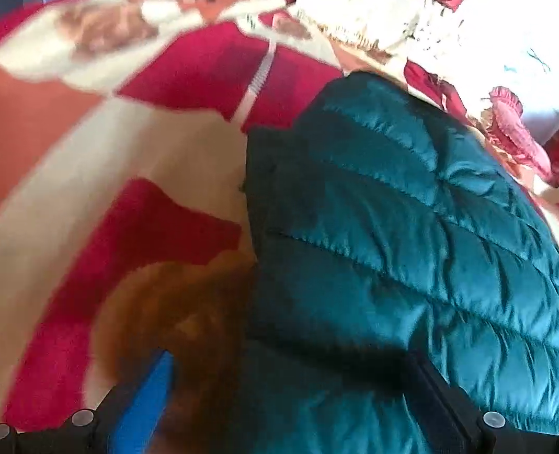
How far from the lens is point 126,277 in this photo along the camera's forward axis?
0.159m

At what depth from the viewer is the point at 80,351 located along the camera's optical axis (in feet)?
0.411

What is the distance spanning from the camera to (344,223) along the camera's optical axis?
12.5 centimetres

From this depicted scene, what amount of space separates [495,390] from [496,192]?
0.371 feet

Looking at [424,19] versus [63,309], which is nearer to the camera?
[63,309]

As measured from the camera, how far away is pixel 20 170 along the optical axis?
0.174 m

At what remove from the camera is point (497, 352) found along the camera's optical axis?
0.106 m

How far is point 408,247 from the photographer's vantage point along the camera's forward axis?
0.400ft

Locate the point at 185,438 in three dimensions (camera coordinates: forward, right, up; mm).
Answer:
(120, -45, -95)

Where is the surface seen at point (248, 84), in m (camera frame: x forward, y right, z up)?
(0.330, -0.035, 0.158)

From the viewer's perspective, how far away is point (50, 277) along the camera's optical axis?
5.51 inches

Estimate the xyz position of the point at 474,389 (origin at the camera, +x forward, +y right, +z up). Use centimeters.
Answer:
(9.8, 7.8, -6.2)

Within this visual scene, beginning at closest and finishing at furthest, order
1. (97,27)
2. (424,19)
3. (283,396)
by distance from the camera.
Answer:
(283,396), (97,27), (424,19)

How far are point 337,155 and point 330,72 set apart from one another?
39.0 cm

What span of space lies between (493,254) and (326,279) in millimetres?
87

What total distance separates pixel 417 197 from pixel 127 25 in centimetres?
44.6

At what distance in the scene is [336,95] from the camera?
6.88 inches

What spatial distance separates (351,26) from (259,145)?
80.6 cm

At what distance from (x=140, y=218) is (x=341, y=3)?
88.0 cm

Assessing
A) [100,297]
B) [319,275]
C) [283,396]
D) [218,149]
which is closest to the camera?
[283,396]

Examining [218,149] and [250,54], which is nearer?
[218,149]

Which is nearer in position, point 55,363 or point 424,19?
point 55,363

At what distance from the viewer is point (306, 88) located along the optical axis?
0.388 meters
